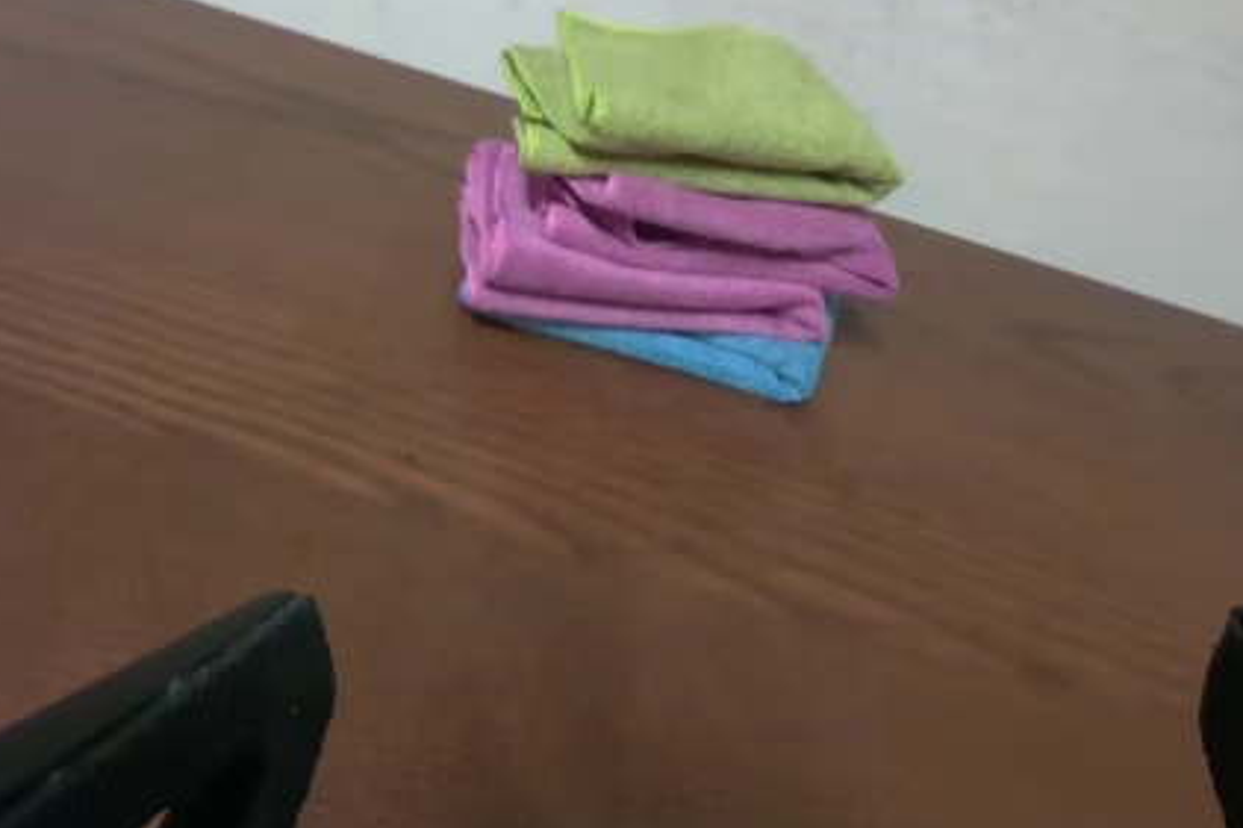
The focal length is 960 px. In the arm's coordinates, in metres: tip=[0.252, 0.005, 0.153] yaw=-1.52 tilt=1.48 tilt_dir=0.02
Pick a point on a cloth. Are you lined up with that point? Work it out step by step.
Cloth: at (699, 104)
Where the gripper would land if it went straight down: below the image
Error right in the image ≈ -0.008 m
Error up in the image ≈ 0.312 m
Image right, in the arm's axes = (cos(yaw), sin(yaw)) = (cos(-1.52), sin(-1.52)) = (0.051, -0.999)
Image up, in the arm's axes = (-sin(yaw), cos(yaw)) = (0.999, 0.051)
Move = error right * image right + error up * image up = -0.008 * (0.051, -0.999) + 0.312 * (0.999, 0.051) = (0.311, 0.024) m
Goal = tip + move = (0.252, 0.005) + (0.311, 0.024) = (0.563, 0.029) m
Length of the move = sqrt(0.311^2 + 0.024^2) = 0.312 m
Lined up (within 0.02 m)? 0.312 >= 0.02, so no
